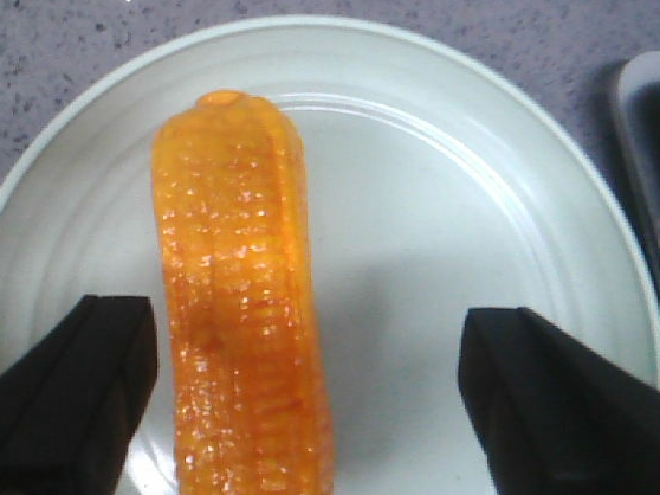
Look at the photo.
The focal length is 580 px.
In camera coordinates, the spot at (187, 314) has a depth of 14.6 centimetres.
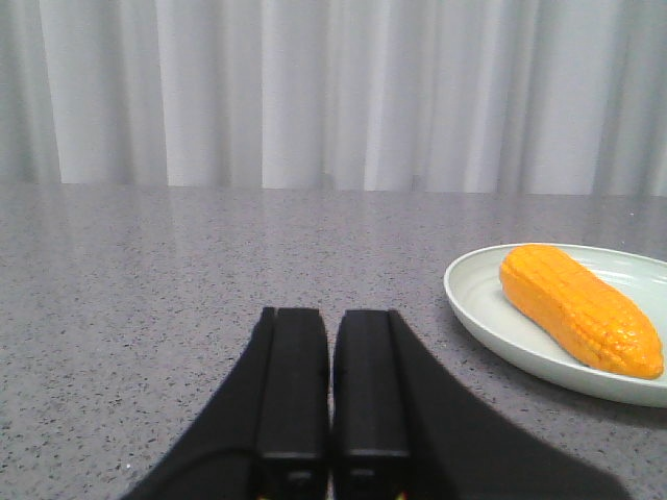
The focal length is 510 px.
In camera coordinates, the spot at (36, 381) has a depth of 28.5 centimetres.
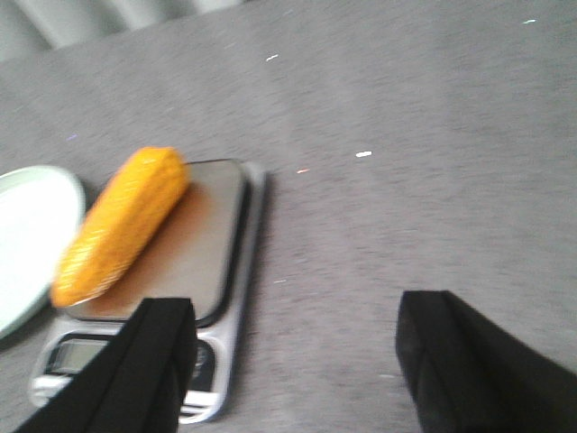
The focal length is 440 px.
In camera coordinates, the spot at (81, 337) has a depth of 32.3 centimetres.
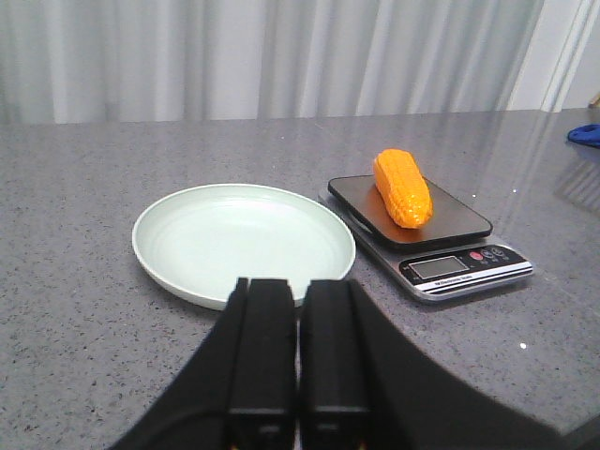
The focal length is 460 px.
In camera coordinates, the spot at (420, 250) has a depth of 43.2 centimetres.
